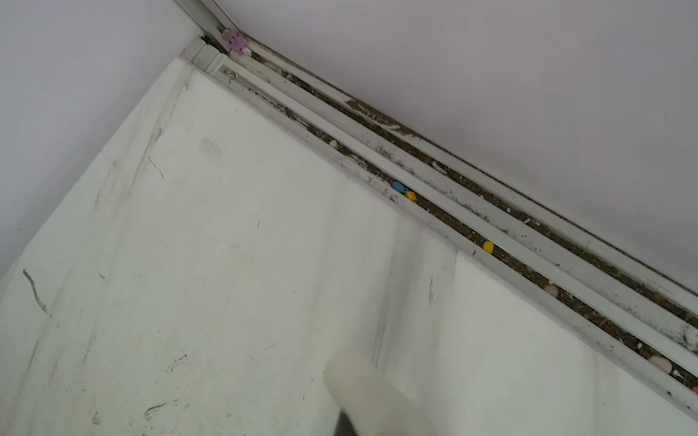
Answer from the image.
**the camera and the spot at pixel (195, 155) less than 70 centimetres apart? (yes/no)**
yes

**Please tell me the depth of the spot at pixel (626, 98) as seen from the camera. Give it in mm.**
It's roughly 157 millimetres from the lens.

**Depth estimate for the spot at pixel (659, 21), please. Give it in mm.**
119 millimetres, roughly.

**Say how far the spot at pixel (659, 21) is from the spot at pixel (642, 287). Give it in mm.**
Around 216 millimetres, point to point.

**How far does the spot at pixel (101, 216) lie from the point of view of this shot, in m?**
I'd estimate 0.431 metres.

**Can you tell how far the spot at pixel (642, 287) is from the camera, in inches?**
Close to 10.8 inches.

